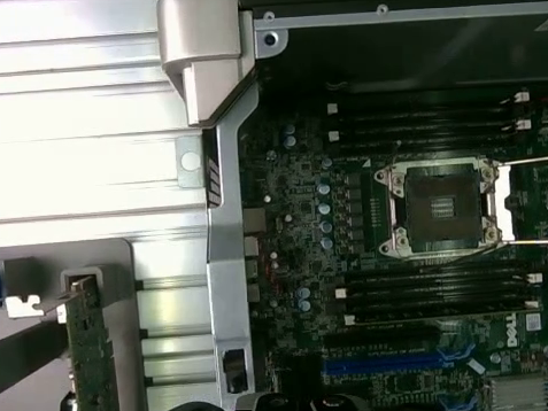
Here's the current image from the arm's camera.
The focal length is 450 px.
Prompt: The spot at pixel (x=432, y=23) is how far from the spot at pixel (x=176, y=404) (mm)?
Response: Roughly 325 mm

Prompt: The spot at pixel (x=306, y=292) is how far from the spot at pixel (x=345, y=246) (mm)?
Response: Roughly 46 mm

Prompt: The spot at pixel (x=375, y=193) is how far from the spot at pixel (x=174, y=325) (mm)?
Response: Roughly 192 mm

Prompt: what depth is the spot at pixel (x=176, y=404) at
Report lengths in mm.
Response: Roughly 359 mm

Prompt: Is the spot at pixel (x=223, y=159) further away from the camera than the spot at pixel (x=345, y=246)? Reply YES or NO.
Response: NO

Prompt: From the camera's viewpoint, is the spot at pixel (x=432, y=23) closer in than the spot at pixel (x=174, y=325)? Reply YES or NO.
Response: YES

